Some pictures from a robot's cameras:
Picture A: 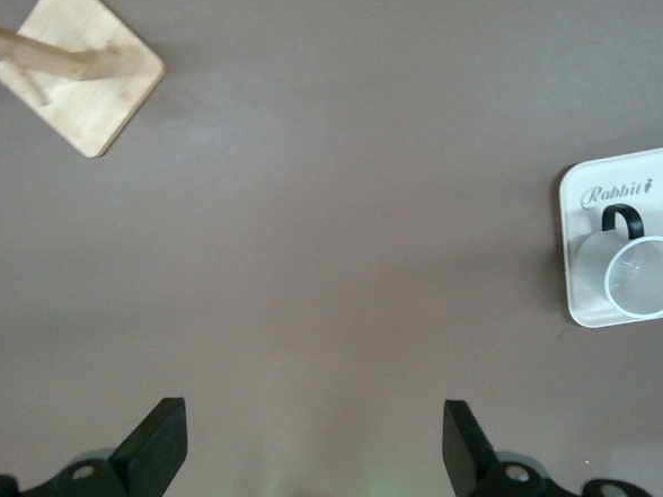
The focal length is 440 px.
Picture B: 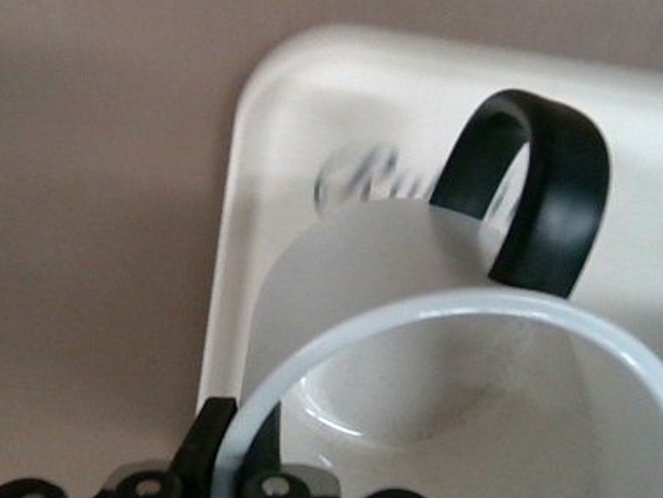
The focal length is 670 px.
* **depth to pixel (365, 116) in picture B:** 8.6 inches
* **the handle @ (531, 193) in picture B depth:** 4.7 inches
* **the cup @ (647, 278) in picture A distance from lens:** 20.9 inches
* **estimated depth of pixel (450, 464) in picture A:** 5.3 inches
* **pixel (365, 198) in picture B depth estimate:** 8.9 inches
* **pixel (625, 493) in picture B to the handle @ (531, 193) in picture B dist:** 3.0 inches
